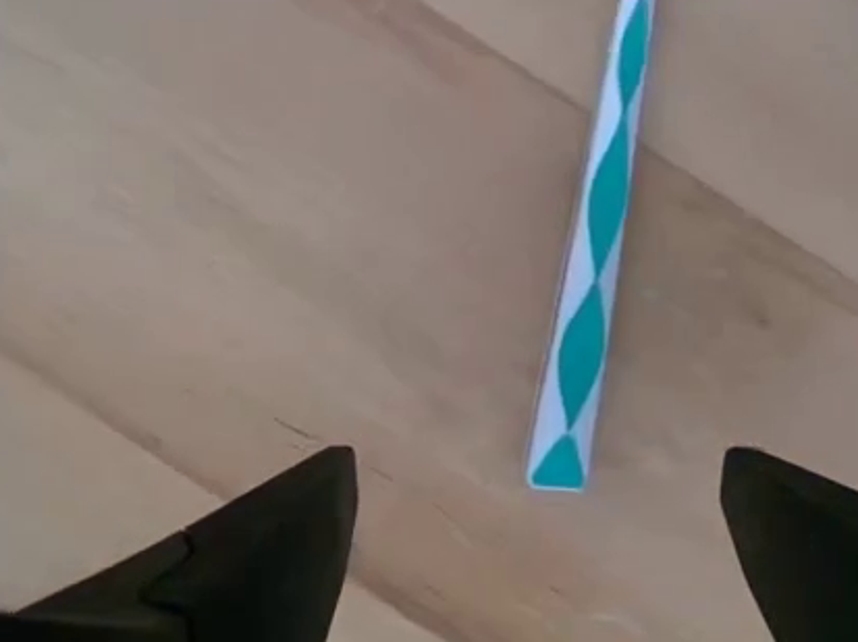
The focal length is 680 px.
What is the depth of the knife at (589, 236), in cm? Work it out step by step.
Actual size: about 1.1 cm
Opposite edges: (572, 233), (621, 242)
Apparent size = sqrt((621 - 572)^2 + (242 - 233)^2) = 50 px
Distance = focal length * actual size / apparent size = 680 * 1.1 / 50 = 15.0 cm
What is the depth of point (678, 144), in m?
0.15
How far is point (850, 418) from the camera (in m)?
0.16
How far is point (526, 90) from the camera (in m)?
0.15
